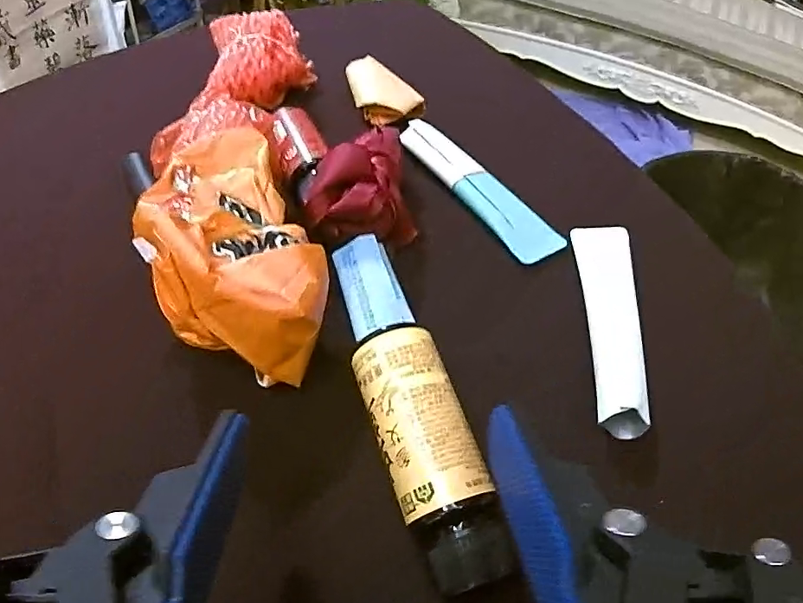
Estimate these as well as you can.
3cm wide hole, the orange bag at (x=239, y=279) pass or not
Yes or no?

no

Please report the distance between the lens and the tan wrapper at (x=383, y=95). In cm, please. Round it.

25

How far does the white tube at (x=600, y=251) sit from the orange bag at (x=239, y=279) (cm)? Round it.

13

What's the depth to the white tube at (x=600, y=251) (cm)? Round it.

19

